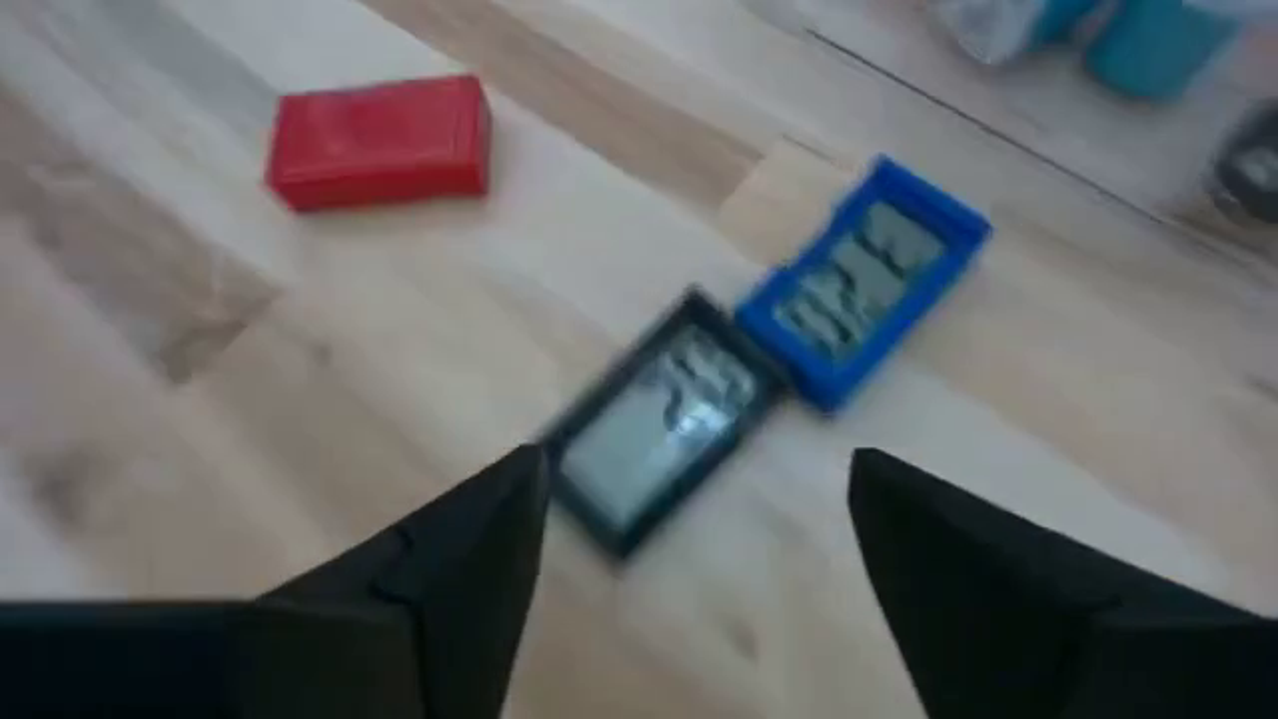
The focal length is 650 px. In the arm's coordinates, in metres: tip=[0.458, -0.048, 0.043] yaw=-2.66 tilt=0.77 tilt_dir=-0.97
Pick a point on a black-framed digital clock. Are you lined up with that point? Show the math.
Black-framed digital clock: at (653, 426)
Spot straight below the gripper: (709, 525)
Error right in the picture: about -0.013 m
Error up in the picture: about 0.021 m
Picture right, in the arm's axes = (cos(yaw), sin(yaw)) = (cos(-2.66), sin(-2.66)) = (-0.886, -0.463)
Picture up, in the arm's axes = (-sin(yaw), cos(yaw)) = (0.463, -0.886)
Move = error right * picture right + error up * picture up = -0.013 * (-0.886, -0.463) + 0.021 * (0.463, -0.886) = (0.021, -0.013) m
Goal = tip + move = (0.458, -0.048) + (0.021, -0.013) = (0.479, -0.061) m
Distance to move = sqrt(0.021^2 + (-0.013)^2) = 0.025 m
Lined up (within 0.02 m)? 0.025 >= 0.02, so no
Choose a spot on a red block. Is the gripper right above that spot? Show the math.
Red block: at (384, 142)
Spot straight below the gripper: (709, 525)
Error right in the picture: about -0.093 m
Error up in the picture: about 0.109 m
Picture right, in the arm's axes = (cos(yaw), sin(yaw)) = (cos(-2.66), sin(-2.66)) = (-0.886, -0.463)
Picture up, in the arm's axes = (-sin(yaw), cos(yaw)) = (0.463, -0.886)
Move = error right * picture right + error up * picture up = -0.093 * (-0.886, -0.463) + 0.109 * (0.463, -0.886) = (0.133, -0.054) m
Goal = tip + move = (0.458, -0.048) + (0.133, -0.054) = (0.591, -0.102) m
Distance to move = sqrt(0.133^2 + (-0.054)^2) = 0.144 m
Lined up (within 0.02 m)? 0.144 >= 0.02, so no
